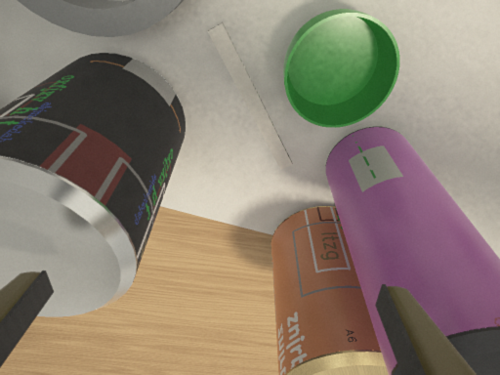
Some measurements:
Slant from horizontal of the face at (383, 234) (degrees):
90
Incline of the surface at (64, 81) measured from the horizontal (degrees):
90
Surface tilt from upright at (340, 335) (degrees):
0
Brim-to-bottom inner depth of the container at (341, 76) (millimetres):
21
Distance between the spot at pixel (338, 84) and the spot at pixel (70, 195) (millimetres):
143
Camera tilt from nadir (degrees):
37
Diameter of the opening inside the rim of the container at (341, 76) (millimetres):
51
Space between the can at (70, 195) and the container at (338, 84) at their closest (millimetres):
58
